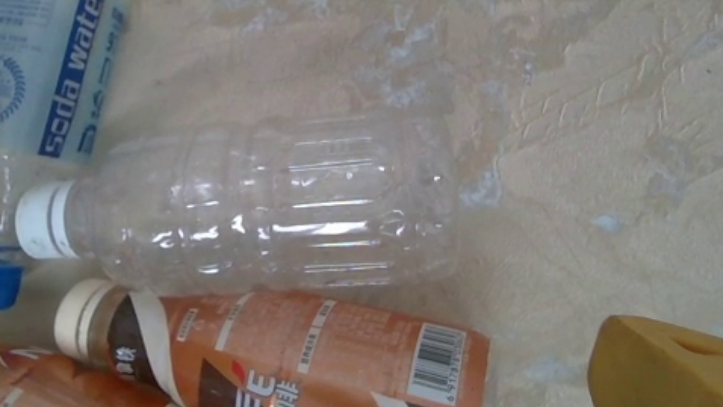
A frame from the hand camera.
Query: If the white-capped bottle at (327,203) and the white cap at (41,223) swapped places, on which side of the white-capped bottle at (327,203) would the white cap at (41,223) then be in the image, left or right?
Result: Right
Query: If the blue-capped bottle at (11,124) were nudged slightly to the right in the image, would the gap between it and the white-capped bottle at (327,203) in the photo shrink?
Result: Yes
